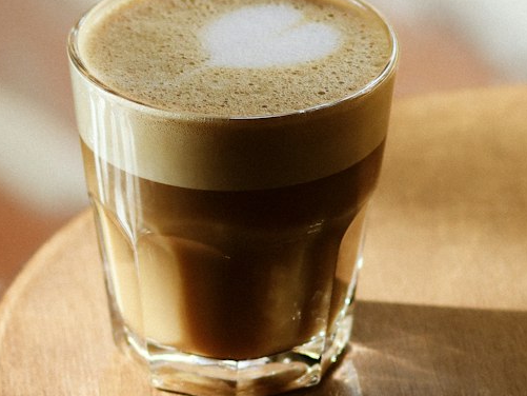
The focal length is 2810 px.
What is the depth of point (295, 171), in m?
0.67
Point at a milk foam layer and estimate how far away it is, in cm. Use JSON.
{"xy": [232, 78], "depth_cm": 68.2}
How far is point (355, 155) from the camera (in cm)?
67.7
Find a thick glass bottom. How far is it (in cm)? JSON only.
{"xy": [245, 370], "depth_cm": 69.1}
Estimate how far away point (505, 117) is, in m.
0.80
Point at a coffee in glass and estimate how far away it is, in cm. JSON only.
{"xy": [232, 172], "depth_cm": 66.2}
